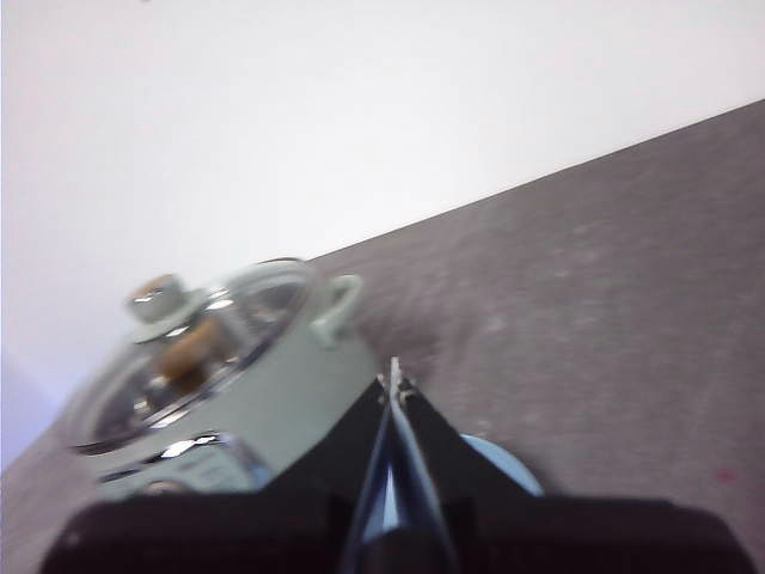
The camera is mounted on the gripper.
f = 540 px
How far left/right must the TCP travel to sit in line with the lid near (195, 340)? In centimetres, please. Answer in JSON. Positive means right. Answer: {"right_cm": -17.1}
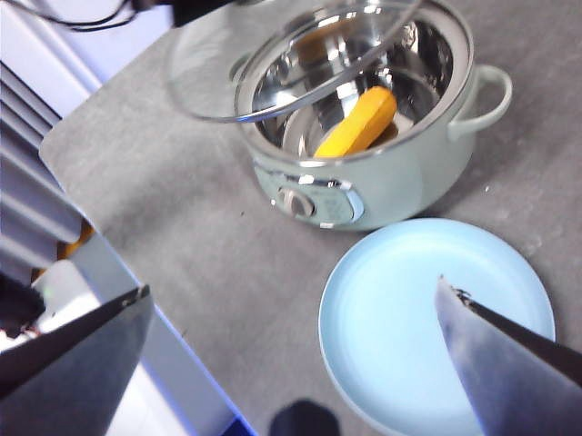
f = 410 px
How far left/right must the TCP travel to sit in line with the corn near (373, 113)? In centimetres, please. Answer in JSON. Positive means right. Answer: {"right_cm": 7.9}
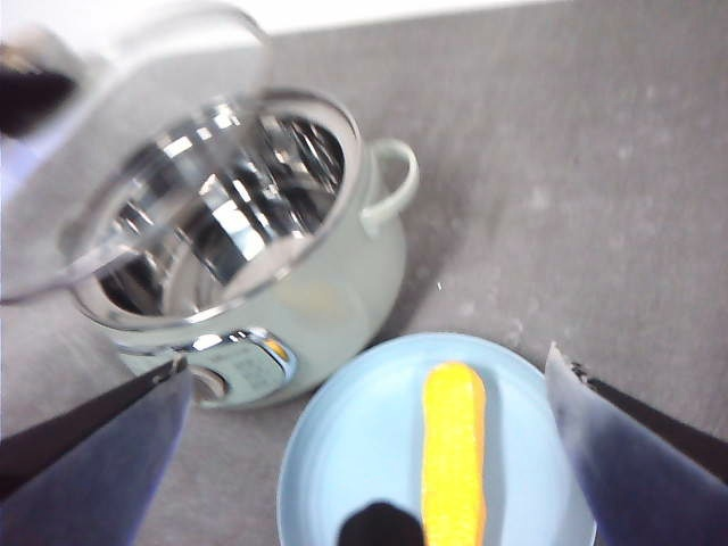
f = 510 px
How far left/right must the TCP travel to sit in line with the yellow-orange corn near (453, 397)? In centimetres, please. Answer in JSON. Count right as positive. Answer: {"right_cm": 5.2}
